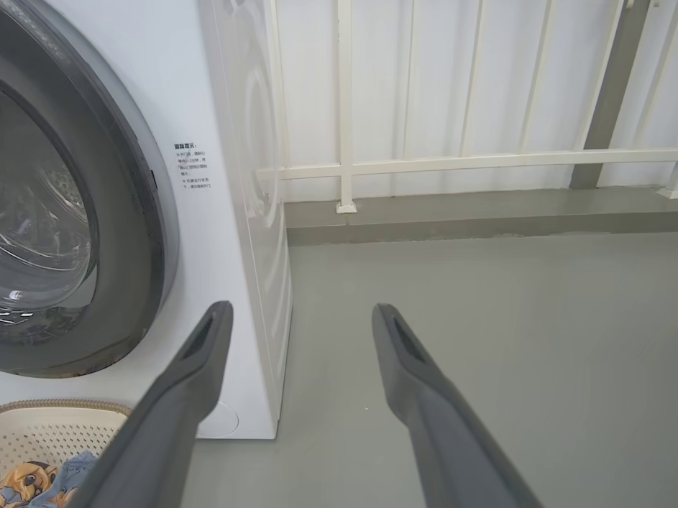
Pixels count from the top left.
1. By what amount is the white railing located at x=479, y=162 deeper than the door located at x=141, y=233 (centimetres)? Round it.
The gap is 89 centimetres.
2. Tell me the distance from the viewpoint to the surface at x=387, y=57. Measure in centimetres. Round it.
Close to 109 centimetres.
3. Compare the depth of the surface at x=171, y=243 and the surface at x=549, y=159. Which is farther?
It would be the surface at x=549, y=159.
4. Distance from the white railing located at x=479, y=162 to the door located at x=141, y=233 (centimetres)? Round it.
About 112 centimetres.
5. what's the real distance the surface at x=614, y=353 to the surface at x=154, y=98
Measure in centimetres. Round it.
Estimated: 90 centimetres.
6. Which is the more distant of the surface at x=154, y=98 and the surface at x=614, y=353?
The surface at x=614, y=353 is deeper.
